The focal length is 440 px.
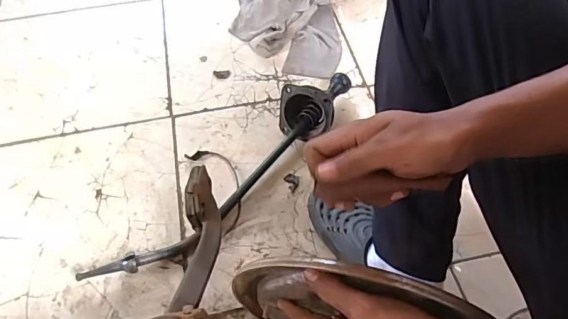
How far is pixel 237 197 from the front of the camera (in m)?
0.736

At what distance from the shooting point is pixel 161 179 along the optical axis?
771mm

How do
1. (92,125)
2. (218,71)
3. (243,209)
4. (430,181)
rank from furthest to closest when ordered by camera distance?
(218,71) > (92,125) > (243,209) > (430,181)

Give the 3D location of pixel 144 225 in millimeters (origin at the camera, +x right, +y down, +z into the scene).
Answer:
(-231, 109, 719)

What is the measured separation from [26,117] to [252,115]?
1.422 ft

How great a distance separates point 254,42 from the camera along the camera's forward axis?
37.78 inches

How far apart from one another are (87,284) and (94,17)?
25.35 inches

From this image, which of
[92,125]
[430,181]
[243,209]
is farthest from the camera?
[92,125]

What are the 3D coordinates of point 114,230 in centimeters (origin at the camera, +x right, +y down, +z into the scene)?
(-27.8, 11.6, 71.4)

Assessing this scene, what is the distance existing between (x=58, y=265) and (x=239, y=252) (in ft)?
0.923

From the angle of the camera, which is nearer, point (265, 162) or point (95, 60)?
point (265, 162)

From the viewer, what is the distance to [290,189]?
0.761 m

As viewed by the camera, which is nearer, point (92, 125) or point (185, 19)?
point (92, 125)

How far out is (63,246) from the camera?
69.5 cm

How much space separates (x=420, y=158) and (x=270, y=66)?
0.645 meters

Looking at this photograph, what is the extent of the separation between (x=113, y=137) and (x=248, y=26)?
1.271 feet

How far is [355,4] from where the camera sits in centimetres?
103.7

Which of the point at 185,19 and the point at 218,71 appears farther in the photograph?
the point at 185,19

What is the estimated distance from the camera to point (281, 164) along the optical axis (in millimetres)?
782

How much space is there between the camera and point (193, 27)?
3.284ft

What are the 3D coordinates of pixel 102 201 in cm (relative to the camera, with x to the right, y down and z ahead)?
(-31.0, 7.2, 74.3)

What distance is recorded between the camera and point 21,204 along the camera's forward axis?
0.730 metres

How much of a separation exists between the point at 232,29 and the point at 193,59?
0.405 ft
